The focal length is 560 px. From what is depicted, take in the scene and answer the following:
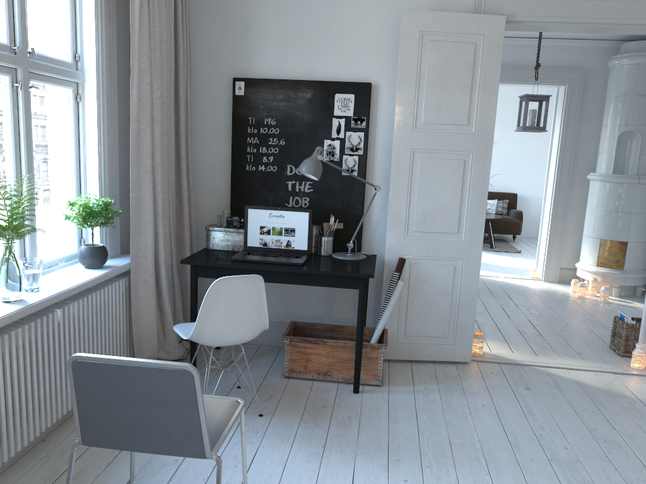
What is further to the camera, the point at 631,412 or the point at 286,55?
the point at 286,55

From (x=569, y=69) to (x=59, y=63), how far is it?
5535mm

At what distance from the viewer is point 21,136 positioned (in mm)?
2636

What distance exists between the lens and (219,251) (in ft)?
12.2

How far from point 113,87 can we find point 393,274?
206 cm

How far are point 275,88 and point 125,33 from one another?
99cm

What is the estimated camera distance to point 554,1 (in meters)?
3.54

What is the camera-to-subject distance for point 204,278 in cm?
417

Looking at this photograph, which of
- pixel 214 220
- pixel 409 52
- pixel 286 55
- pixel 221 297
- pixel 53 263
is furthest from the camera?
pixel 214 220

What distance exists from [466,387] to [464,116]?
5.76 ft

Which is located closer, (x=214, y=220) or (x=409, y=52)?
(x=409, y=52)

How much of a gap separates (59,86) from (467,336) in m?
2.98

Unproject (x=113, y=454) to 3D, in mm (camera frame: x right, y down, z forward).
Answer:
(-979, 948, 2618)

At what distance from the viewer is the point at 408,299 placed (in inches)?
152

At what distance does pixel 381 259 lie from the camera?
3.99 metres

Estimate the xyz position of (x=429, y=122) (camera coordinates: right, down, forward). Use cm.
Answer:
(69, -85, 365)

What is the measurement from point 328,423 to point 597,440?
4.72 ft

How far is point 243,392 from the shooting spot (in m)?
3.35

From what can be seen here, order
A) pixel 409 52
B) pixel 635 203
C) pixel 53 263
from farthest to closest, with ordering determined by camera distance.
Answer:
pixel 635 203, pixel 409 52, pixel 53 263

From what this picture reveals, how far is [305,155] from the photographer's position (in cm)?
387

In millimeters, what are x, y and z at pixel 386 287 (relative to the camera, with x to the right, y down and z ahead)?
(436, 244, 3847)

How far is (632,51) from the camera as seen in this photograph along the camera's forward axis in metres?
5.89

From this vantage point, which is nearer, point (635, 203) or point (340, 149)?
point (340, 149)
